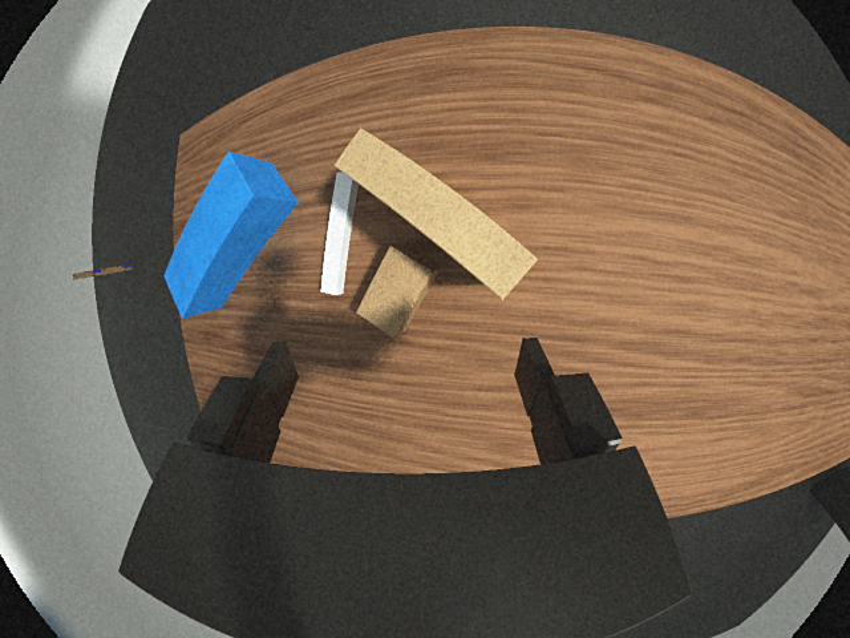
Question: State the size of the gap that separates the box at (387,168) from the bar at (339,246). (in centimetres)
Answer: 3.3 centimetres.

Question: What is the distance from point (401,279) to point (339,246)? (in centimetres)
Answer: 8.4 centimetres.

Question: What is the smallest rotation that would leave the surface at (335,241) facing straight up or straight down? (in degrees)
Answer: 2 deg.

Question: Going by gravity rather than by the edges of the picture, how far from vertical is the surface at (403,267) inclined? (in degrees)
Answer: 90 deg.

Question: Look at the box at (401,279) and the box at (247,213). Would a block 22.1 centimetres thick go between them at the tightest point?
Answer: No.

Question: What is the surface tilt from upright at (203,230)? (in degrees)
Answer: 90 deg.

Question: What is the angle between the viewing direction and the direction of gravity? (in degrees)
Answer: 20 deg.

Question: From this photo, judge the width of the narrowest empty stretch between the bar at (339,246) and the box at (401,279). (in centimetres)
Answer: 3.5 centimetres.

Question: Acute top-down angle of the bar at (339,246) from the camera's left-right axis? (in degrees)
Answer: 80 deg.

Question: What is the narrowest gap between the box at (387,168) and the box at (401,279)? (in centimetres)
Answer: 2.9 centimetres.

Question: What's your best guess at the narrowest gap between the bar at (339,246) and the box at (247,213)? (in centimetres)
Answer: 5.7 centimetres.

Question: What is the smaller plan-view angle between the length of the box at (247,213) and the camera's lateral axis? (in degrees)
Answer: 38 deg.

